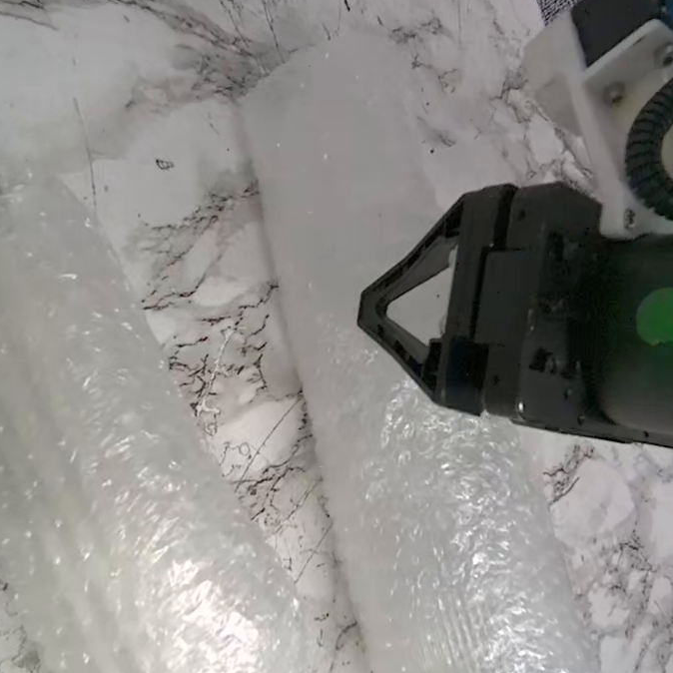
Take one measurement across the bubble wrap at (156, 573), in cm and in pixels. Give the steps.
Actual size: about 7.1 cm
Edge pixels: (31, 637), (253, 525)
Size in the image = sqrt((253 - 31)^2 + (637 - 525)^2) = 249 px
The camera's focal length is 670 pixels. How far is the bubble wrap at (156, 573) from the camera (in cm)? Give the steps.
Distance from the camera = focal length * actual size / size in the image = 670 * 7.1 / 249 = 19.1 cm
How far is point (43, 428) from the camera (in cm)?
18.5
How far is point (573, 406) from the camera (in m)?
0.183
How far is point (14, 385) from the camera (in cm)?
18.5
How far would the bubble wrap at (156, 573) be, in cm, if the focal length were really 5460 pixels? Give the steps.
Distance from the camera = focal length * actual size / size in the image = 5460 * 7.1 / 249 = 155.7 cm
